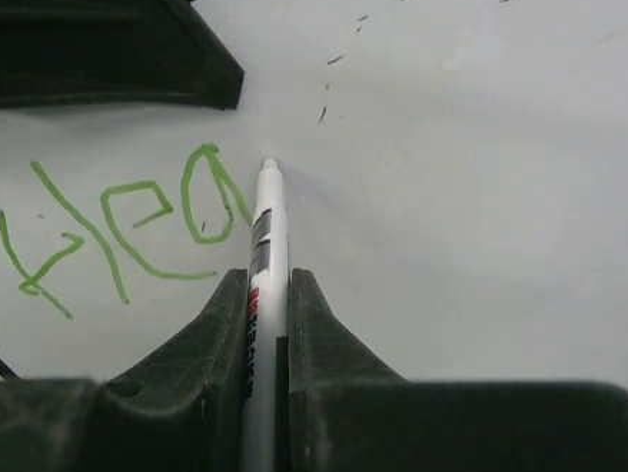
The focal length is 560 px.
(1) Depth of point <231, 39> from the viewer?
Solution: 15.6 cm
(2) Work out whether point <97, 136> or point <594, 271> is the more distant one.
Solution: point <594, 271>
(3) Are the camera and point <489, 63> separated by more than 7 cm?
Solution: yes
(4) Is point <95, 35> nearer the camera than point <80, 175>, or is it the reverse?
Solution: point <95, 35>
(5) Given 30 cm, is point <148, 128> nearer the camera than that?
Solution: yes
